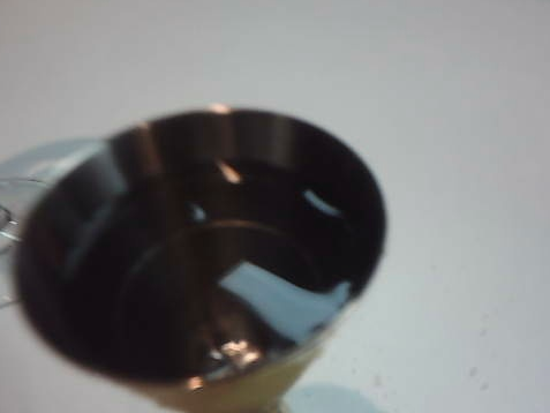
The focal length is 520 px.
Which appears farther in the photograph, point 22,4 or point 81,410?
point 22,4

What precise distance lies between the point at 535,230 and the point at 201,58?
208mm

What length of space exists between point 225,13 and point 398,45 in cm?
11.9

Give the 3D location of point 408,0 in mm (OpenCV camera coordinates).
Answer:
(90, -139, 363)

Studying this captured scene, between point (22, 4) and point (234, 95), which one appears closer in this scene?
point (234, 95)

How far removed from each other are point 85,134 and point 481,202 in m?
0.196

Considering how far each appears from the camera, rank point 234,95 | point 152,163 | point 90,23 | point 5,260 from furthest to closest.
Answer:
point 90,23 > point 234,95 > point 5,260 > point 152,163

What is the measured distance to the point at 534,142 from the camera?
257 millimetres

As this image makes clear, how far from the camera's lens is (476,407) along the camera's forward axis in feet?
0.550

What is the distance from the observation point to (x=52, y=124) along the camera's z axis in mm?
280

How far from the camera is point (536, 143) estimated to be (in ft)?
0.842

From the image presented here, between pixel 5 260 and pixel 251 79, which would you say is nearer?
pixel 5 260

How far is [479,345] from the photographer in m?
0.183

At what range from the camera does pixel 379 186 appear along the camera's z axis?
240 mm

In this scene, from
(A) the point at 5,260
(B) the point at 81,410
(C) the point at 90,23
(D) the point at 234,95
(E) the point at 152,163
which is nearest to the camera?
(E) the point at 152,163

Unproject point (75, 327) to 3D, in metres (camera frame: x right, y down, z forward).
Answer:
(-0.024, 0.015, 0.063)

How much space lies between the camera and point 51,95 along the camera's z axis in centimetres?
29.9

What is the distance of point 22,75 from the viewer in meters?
0.314

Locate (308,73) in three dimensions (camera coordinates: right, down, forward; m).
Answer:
(0.019, -0.077, 0.306)

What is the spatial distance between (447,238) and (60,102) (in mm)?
217

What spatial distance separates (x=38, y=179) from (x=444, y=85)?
0.216 m

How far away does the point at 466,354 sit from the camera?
0.180 m

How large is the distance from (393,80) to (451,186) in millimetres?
87
